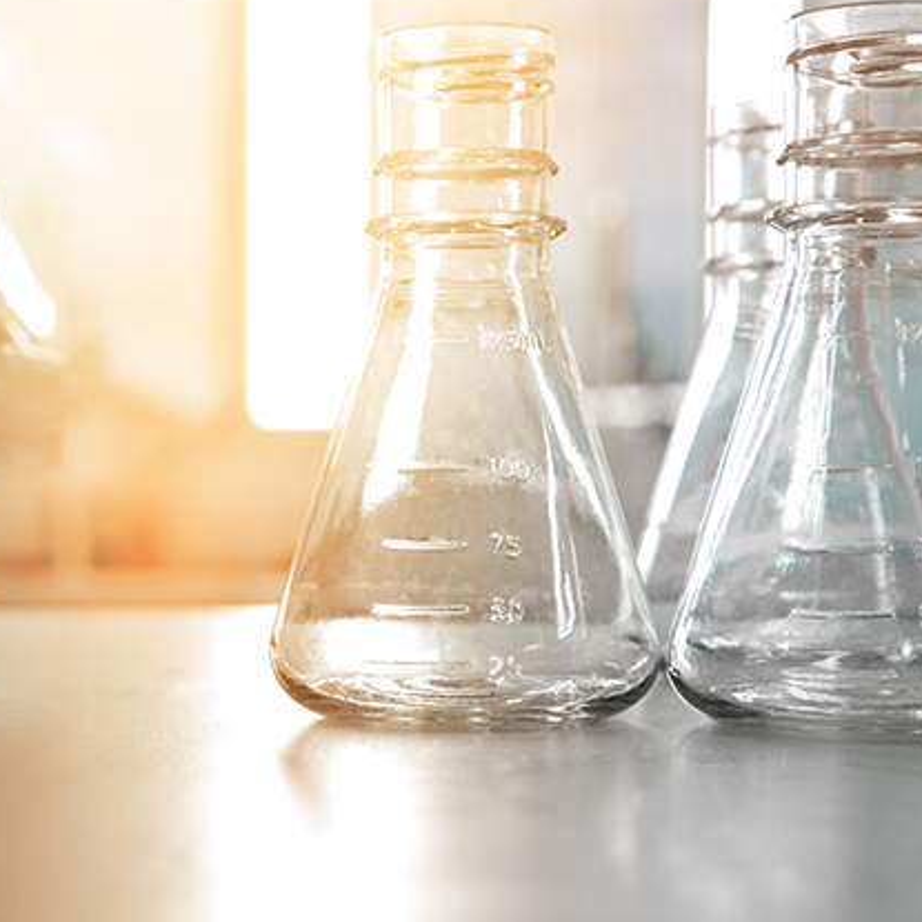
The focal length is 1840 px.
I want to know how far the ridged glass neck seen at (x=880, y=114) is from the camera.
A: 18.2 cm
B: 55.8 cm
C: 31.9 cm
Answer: C
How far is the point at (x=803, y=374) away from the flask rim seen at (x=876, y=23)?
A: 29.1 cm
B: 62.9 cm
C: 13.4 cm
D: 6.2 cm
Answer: D
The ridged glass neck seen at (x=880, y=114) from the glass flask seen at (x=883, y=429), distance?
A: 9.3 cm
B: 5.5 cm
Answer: B
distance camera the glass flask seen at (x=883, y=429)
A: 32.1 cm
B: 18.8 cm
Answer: A
